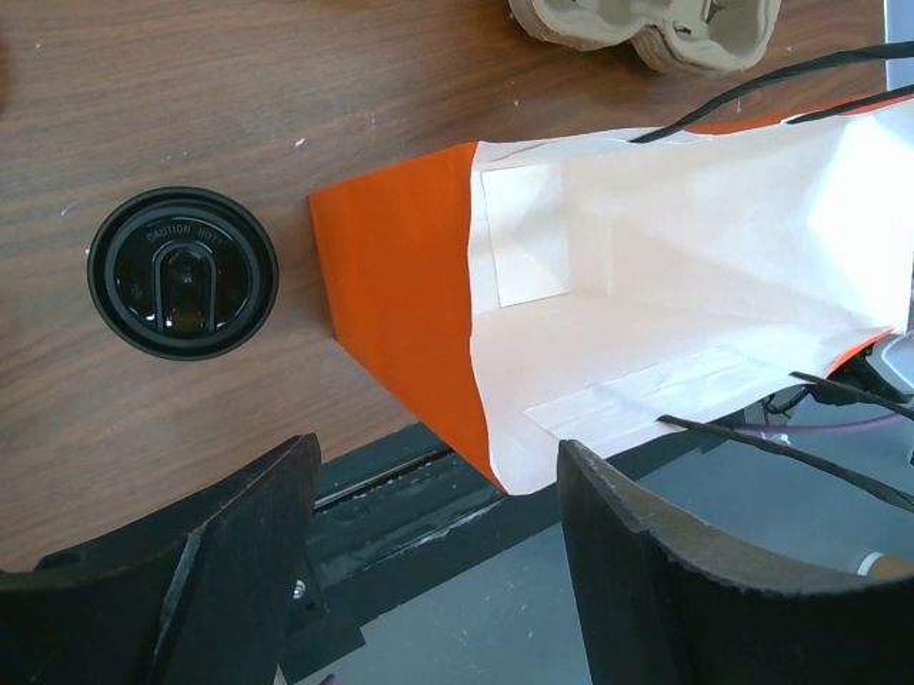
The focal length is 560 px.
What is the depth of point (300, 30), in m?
0.371
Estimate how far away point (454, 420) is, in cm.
20.8
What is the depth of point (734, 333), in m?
0.291
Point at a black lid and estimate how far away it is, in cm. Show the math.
Location: (182, 260)
Opposite edges: (182, 187), (182, 358)
Size in pixels = 358 - 187 = 171 px
Real size ~ 8.6 cm
Depth = focal length * real size / size in pixels = 560 * 8.6 / 171 = 28.2 cm
